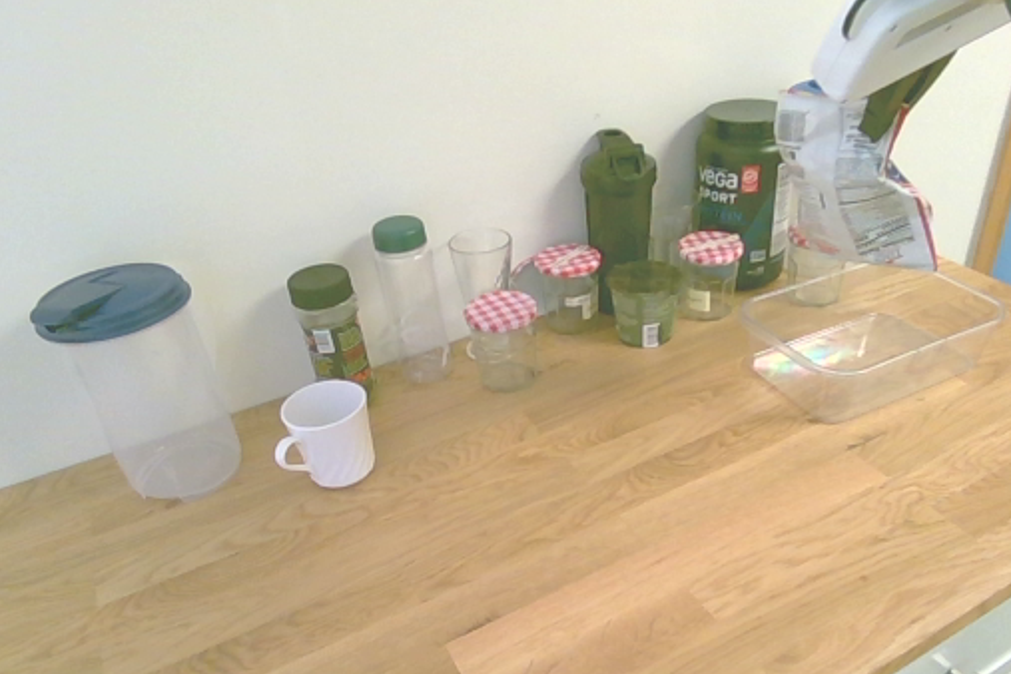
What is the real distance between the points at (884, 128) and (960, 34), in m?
0.10
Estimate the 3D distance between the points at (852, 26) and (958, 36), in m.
0.11
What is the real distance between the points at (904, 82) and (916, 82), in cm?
1.4
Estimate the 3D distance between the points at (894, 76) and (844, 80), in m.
0.05
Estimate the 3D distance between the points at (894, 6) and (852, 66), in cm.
3.9
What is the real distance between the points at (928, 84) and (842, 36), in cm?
13.7
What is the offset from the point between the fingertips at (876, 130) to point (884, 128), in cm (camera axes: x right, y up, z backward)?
-0.4, -0.8, 2.5
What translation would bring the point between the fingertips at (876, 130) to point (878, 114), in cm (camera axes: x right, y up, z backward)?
-1.0, 0.2, 2.8
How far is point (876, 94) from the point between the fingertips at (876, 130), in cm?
4.4
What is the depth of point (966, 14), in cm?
49.0
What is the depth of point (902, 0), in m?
0.45
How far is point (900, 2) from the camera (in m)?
0.45
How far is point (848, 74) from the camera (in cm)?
48.3
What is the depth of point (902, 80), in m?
0.55
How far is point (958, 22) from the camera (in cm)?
49.3
